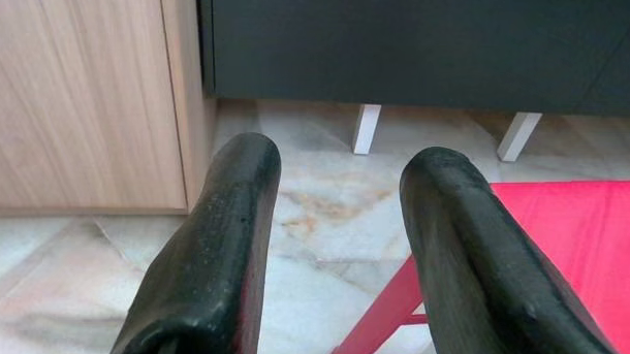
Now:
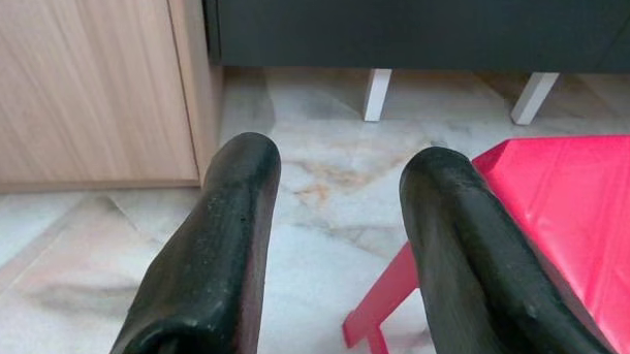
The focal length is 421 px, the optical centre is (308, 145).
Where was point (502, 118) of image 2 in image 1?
[489, 154]
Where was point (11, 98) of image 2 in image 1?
[4, 124]
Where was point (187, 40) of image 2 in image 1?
[182, 74]
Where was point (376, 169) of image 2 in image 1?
[364, 202]
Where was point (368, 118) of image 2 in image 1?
[357, 151]
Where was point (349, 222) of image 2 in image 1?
[336, 255]
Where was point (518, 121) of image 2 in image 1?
[504, 158]
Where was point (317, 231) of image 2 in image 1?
[304, 264]
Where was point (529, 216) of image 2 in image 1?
hidden
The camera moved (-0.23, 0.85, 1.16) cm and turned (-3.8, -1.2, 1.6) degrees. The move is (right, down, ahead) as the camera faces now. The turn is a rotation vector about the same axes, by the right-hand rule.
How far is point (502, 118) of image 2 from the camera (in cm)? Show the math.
In image 1: (489, 154)
Lens distortion: small
Without the rotation = (489, 154) rotated by (3.8, 1.2, -1.6) degrees = (500, 121)
Shift in y = 121 − 118 = 3 px, too small to triangulate
Depth ≈ 110.2 cm
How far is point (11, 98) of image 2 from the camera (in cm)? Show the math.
In image 1: (4, 124)
Lens distortion: small
Without the rotation = (4, 124) rotated by (3.8, 1.2, -1.6) degrees = (15, 105)
Shift in y = 105 − 98 = 7 px, too small to triangulate
Depth ≈ 59.6 cm
